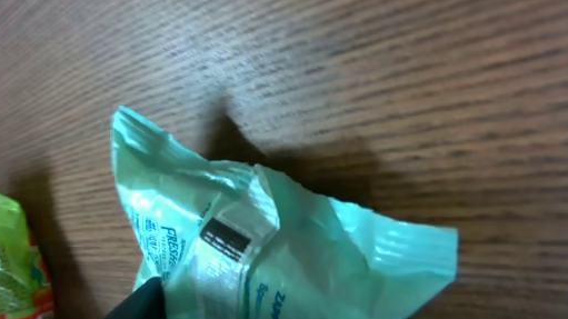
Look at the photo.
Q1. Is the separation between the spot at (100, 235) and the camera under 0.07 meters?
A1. nope

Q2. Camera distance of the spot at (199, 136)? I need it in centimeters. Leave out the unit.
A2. 10.4

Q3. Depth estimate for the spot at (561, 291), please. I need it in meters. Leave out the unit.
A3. 0.075

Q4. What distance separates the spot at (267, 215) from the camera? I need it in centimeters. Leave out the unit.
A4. 7.7

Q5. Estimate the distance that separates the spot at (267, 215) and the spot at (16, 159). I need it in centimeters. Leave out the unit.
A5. 14.5

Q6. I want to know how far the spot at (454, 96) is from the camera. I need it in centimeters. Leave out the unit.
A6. 7.4

